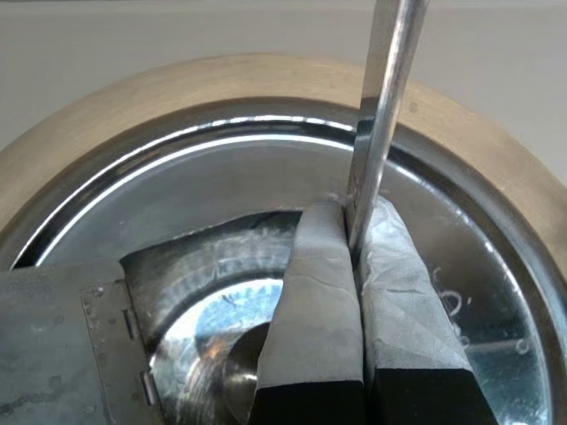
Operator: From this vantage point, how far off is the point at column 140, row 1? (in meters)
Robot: approximately 0.269 meters
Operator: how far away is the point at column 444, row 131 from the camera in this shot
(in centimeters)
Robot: approximately 23.4 centimeters
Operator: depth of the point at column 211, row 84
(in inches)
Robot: approximately 9.4 inches
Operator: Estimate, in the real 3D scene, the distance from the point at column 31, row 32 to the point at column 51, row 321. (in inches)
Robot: approximately 6.2 inches
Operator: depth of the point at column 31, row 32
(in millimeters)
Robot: approximately 258 millimeters
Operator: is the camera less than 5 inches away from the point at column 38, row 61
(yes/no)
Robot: no
